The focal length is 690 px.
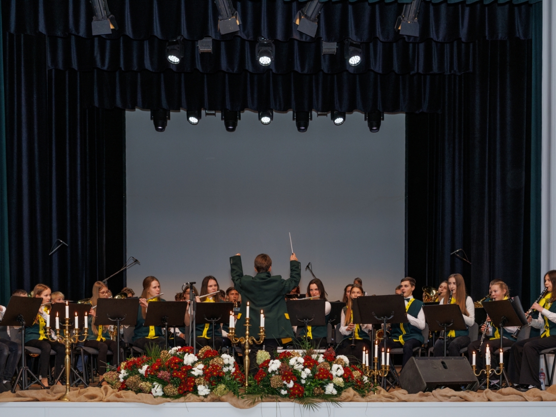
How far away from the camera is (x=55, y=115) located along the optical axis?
338 inches

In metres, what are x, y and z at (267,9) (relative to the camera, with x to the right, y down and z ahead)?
(-0.11, -1.98, 6.88)

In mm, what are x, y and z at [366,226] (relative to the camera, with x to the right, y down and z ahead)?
(1342, 272, 10457)

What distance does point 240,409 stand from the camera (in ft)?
14.8

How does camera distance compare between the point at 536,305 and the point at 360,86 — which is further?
the point at 360,86

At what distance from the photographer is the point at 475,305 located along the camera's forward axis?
7.75 metres

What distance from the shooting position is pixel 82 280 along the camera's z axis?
9.16 meters

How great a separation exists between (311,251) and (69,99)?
13.3 feet

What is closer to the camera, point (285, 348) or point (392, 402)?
point (392, 402)

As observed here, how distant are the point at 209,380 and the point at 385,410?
1190 mm

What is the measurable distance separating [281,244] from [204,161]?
1.70 m

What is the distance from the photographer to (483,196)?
835 centimetres

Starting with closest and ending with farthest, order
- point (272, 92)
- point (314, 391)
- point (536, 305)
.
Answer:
point (314, 391) < point (536, 305) < point (272, 92)

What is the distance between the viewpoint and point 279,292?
610 cm

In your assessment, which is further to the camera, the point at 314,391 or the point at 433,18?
the point at 433,18

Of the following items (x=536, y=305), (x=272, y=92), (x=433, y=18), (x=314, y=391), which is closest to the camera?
(x=314, y=391)

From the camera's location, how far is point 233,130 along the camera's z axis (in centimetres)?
1010

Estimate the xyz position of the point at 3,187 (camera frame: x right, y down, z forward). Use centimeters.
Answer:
(-278, -22, 696)

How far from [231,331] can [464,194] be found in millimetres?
5510

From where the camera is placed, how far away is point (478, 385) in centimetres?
541

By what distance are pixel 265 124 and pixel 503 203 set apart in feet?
13.4

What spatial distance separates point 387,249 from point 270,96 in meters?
3.07

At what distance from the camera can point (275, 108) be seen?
9.05 meters
